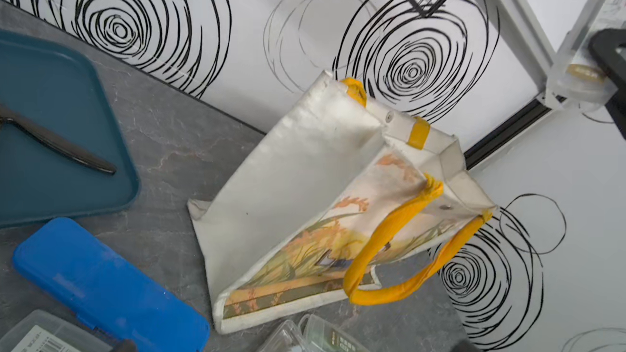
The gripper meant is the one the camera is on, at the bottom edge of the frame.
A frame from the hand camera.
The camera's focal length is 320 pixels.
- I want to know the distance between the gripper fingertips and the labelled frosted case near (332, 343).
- 31.2 cm
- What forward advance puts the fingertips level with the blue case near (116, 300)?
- 12.1 cm
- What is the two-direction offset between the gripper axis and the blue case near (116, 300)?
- left by 14.3 cm, down by 11.4 cm
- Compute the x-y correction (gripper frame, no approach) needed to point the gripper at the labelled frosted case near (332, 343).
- right by 4.2 cm, down by 24.9 cm
